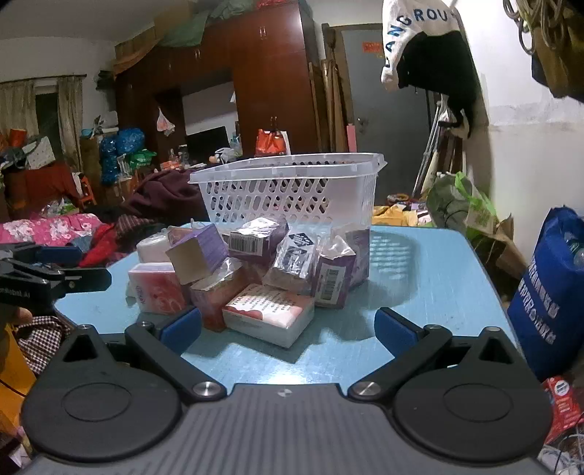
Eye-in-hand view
Quick one: depth of point (129,80)?
259 centimeters
How far back from the lens is point (360,273)?
29 centimeters
what is distance of point (166,52) to the camera
232 centimeters
Which is the more faraway one, point (491,288) or point (133,152)?
point (133,152)
What's the depth to point (431,54)?
89 centimeters
camera to point (143,74) distance pls
251 centimeters
Give the 3D distance separating point (166,52) and point (360,273).
338 centimeters
What distance is there between point (491,288) and point (129,80)?
394 centimeters
